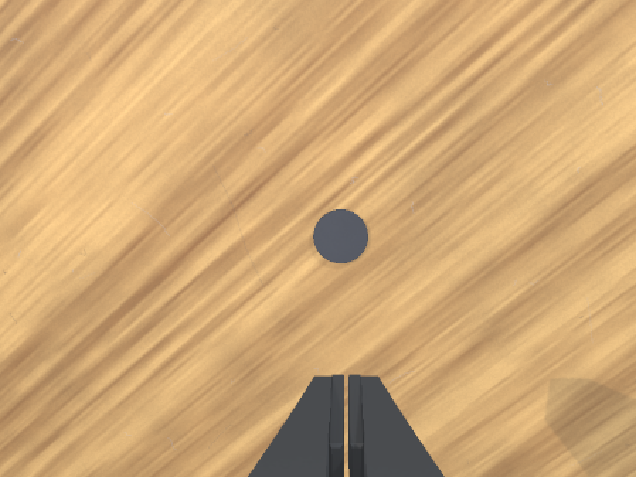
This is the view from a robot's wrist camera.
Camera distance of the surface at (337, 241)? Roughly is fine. Its depth is about 22 cm.
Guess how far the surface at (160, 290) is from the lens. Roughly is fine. The surface at (160, 290) sits about 23 cm away.
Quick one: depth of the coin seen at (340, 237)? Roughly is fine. About 22 cm from the camera.
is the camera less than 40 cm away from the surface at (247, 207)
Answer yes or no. yes
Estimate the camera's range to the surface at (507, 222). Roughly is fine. Approximately 21 cm.
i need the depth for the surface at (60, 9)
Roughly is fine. Its depth is about 20 cm.
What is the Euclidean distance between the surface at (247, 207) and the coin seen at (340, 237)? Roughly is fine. It's about 4 cm.
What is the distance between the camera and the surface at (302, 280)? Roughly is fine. Looks like 22 cm.
